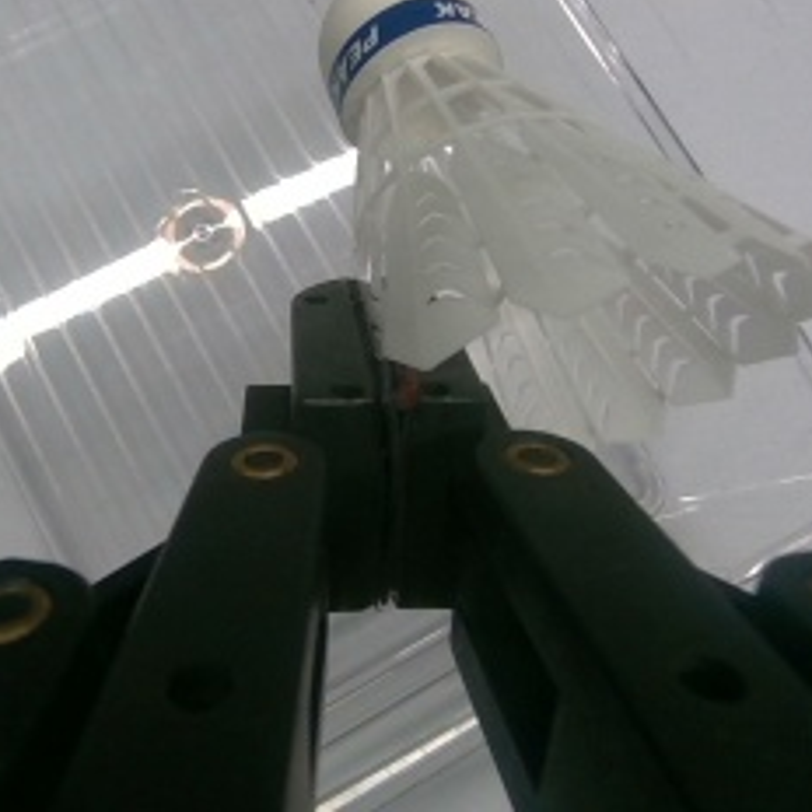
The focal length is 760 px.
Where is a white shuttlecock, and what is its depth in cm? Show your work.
Pixel: (526, 215)
Edges: (432, 365), (604, 131)
Size in the image = √((604 − 432)² + (365 − 131)²) = 290 px
Physical size ≈ 3.6 cm
Distance from the camera = focal length × physical size ÷ size in the image = 760 × 3.6 ÷ 290 = 9.4 cm
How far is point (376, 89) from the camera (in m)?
0.101
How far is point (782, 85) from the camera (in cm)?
22.5
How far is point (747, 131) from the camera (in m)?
0.222
